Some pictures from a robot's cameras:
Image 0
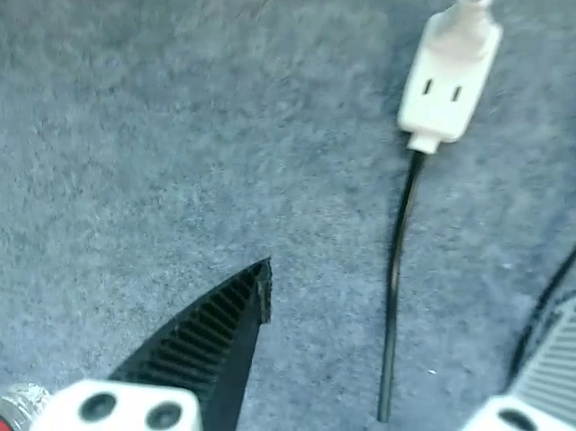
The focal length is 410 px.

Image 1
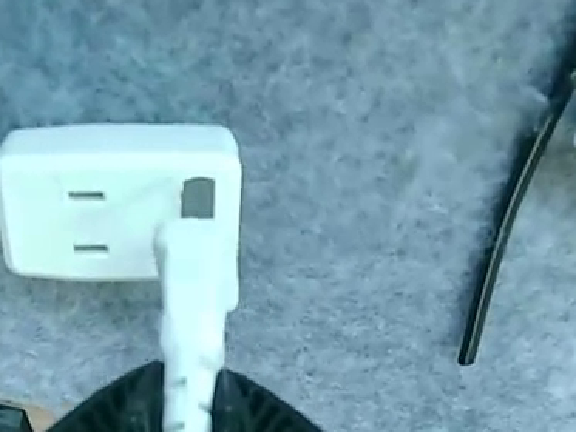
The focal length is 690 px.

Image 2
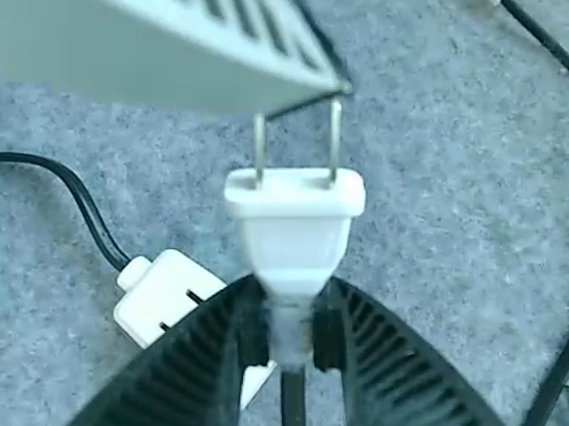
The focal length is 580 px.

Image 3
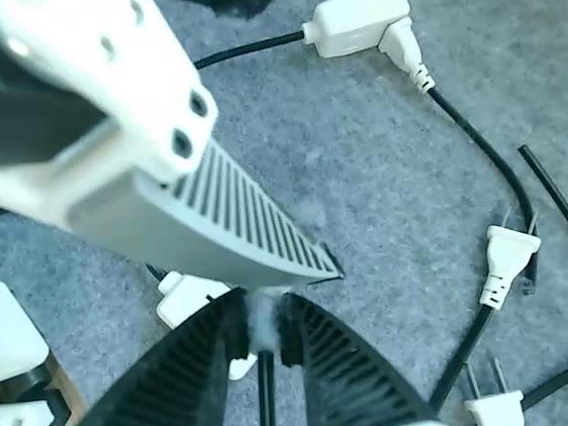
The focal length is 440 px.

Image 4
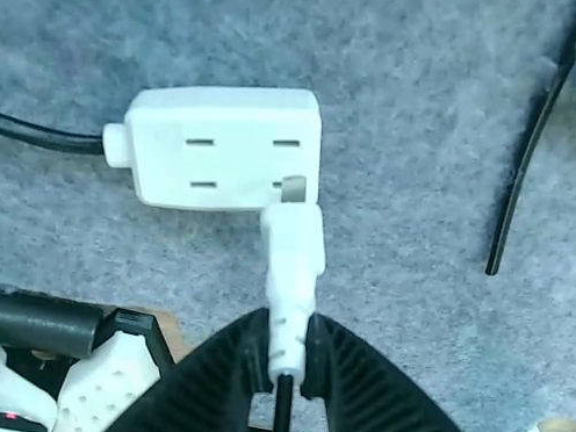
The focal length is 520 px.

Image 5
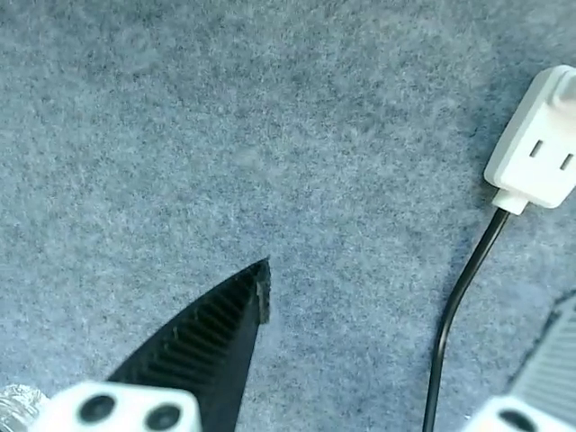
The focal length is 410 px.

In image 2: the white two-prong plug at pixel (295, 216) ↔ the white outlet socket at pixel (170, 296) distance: 89 mm.
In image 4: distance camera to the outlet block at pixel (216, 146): 135 mm.
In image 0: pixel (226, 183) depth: 223 mm.
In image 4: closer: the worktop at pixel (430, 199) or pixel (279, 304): Pixel (279, 304).
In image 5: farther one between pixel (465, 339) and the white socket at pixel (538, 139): Pixel (465, 339).
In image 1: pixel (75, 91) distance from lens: 144 mm.
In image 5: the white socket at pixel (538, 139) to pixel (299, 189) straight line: 98 mm.
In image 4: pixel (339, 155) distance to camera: 158 mm.
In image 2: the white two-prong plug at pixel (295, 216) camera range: 105 mm.
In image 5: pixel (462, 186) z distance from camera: 181 mm.
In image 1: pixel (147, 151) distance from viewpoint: 135 mm.
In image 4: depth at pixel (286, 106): 133 mm.
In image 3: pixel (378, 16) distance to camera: 233 mm.
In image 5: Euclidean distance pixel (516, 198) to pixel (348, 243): 73 mm.
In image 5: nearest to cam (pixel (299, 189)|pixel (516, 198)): Pixel (516, 198).
